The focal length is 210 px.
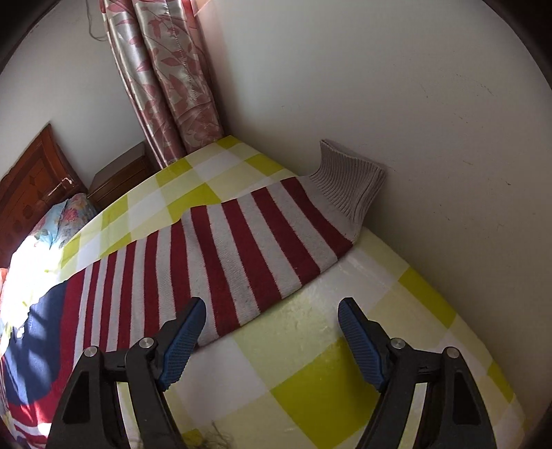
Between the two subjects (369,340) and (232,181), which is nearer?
(369,340)

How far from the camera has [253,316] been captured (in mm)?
127

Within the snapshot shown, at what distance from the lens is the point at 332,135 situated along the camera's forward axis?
6.09 inches

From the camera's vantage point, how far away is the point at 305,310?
0.123 metres

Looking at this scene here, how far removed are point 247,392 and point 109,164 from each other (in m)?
1.636

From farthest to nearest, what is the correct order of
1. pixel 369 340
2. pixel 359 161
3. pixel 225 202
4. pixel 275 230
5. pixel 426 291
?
pixel 225 202, pixel 275 230, pixel 359 161, pixel 426 291, pixel 369 340

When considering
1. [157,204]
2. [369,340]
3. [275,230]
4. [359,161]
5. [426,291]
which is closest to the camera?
[369,340]

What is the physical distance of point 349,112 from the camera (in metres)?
0.124

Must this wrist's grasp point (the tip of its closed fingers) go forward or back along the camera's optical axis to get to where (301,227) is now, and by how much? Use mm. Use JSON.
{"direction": "forward", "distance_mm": 34}

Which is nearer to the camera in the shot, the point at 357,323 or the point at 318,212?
the point at 357,323

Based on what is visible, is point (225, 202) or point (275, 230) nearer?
point (275, 230)

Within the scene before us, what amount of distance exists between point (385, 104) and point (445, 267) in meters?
0.115

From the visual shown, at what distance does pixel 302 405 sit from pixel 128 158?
1467 mm

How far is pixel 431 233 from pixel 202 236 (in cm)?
17.9

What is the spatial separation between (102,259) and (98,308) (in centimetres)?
6.6

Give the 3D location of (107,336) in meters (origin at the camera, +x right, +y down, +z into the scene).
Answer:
(-0.140, 0.082, 0.129)

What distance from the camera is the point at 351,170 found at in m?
0.153

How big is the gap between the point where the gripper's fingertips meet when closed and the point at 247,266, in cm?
3.3

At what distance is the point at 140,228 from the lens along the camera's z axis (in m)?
0.205

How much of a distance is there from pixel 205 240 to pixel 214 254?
0.061ft

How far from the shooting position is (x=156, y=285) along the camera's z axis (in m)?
0.154

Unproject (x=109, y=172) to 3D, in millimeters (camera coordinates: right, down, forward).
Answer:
(-1030, -438, 1013)

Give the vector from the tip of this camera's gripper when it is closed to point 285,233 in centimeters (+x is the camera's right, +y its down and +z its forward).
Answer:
(1.0, -4.2, 3.4)

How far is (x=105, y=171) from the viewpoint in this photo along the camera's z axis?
1047mm

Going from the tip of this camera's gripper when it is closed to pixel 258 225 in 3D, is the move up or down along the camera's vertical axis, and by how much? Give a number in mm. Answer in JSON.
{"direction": "up", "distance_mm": 49}

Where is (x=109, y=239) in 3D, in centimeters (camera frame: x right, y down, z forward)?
(-20.0, -0.2, 20.8)

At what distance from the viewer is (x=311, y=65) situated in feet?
0.392
